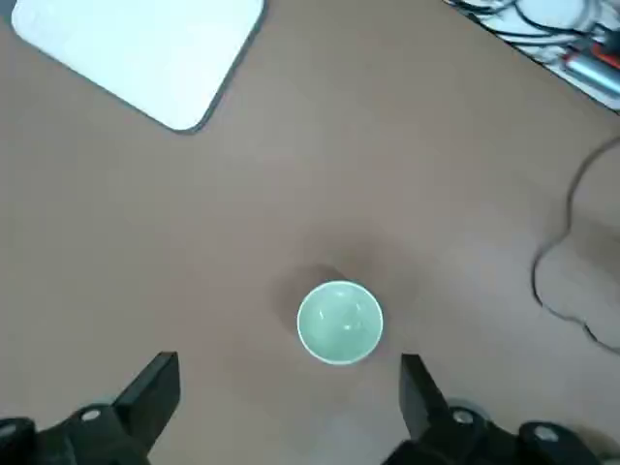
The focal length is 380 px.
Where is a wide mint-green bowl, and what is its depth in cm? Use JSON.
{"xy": [339, 317], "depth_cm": 56.9}
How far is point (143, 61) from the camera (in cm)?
54.1
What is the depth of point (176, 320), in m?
0.588
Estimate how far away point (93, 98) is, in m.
0.552
